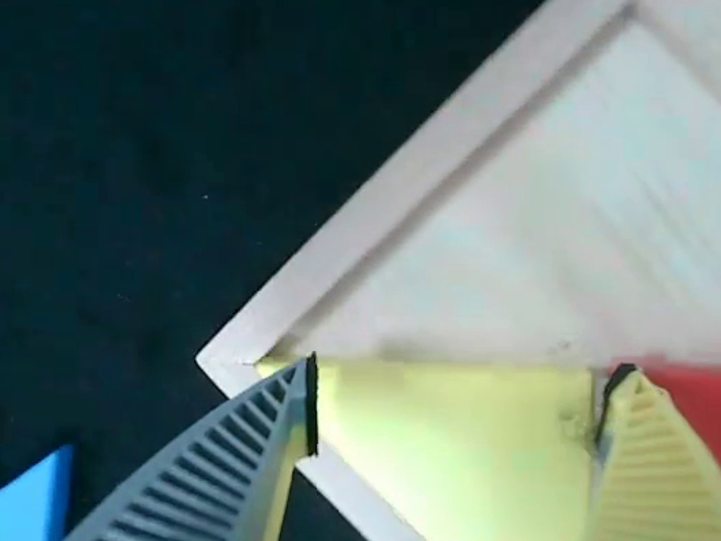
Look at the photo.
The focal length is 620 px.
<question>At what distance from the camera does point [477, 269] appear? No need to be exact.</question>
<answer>0.13 meters or so.</answer>
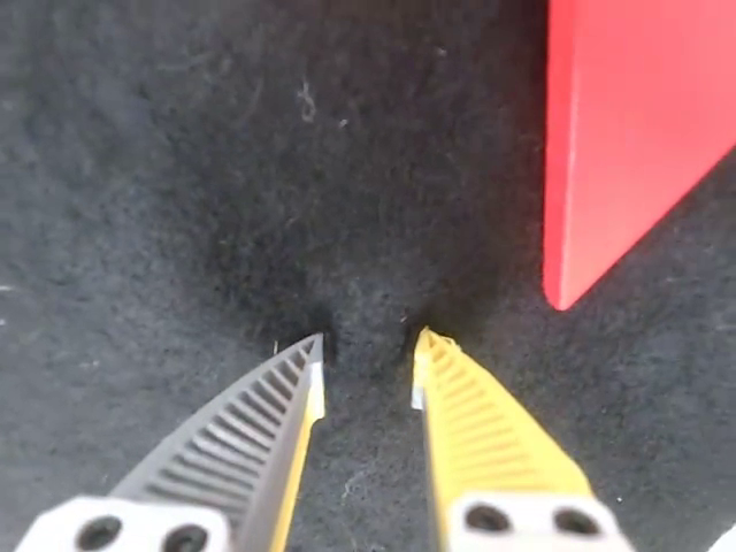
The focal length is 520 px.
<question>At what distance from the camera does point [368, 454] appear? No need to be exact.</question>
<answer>0.14 meters or so.</answer>
